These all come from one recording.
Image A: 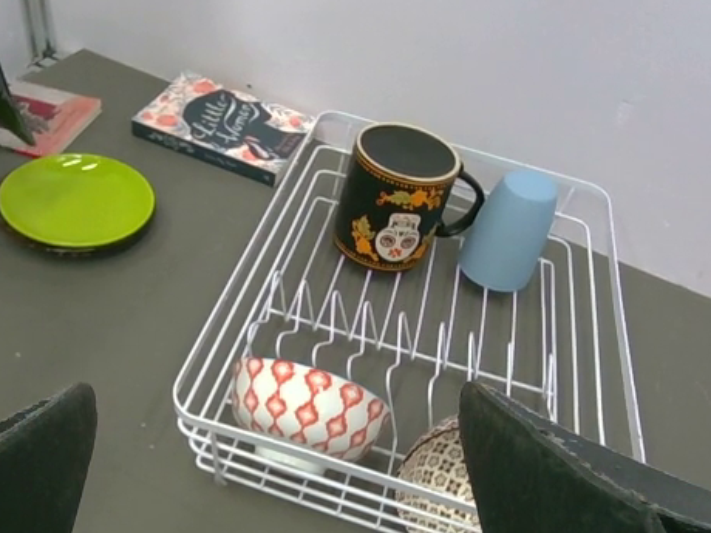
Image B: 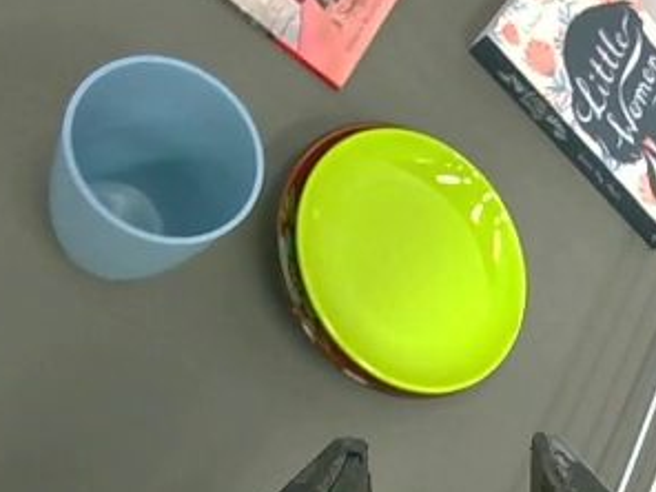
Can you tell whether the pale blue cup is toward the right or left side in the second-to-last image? Right
